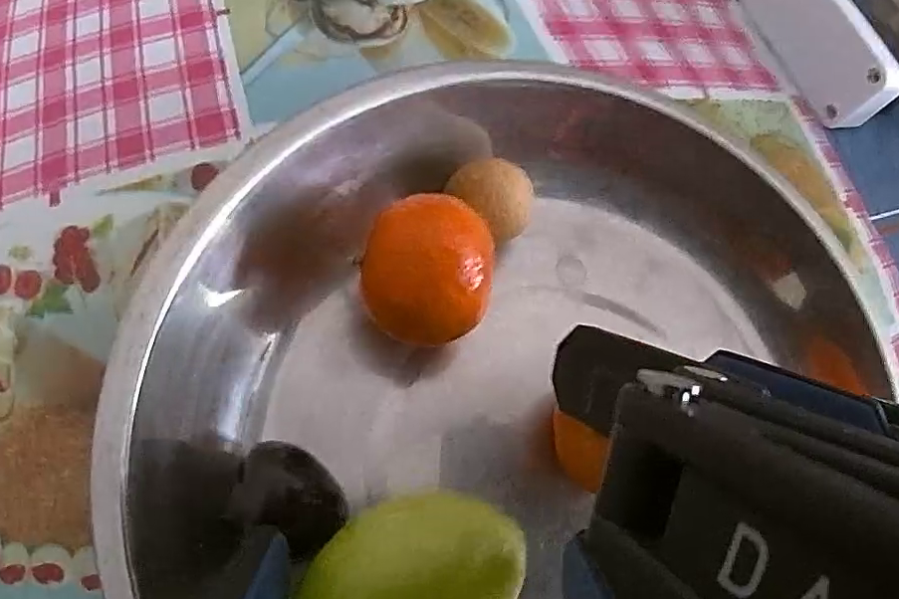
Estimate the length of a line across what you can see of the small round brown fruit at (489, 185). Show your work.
True span: about 2.3 cm
Endpoints: (467, 164), (528, 223)
Span in the image = sqrt((528 - 467)^2 + (223 - 164)^2) = 85 px
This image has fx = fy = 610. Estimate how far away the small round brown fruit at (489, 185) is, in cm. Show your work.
Depth = focal length * true span / span in the image = 610 * 2.3 / 85 = 16.5 cm
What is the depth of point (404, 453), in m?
0.157
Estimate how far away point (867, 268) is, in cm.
21.1
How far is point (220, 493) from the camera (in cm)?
13.5
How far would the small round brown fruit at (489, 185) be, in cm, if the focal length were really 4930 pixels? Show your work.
Depth = focal length * true span / span in the image = 4930 * 2.3 / 85 = 133.4 cm
